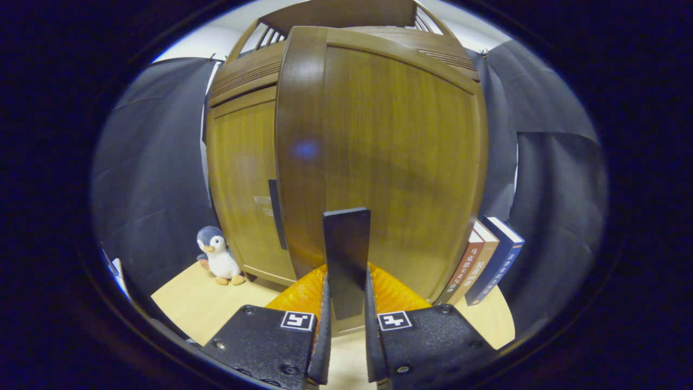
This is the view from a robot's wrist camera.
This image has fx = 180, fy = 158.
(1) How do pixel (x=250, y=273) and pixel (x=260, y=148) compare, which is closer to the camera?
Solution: pixel (x=260, y=148)
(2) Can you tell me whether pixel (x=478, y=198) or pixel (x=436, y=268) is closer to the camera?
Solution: pixel (x=478, y=198)
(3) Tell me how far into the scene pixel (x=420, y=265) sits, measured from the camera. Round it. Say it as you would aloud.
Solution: eleven inches
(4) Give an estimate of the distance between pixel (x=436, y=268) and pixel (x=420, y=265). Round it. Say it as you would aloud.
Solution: two inches
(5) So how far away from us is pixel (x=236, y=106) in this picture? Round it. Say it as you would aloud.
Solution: ten inches
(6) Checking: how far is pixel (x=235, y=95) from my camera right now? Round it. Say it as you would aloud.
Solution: ten inches
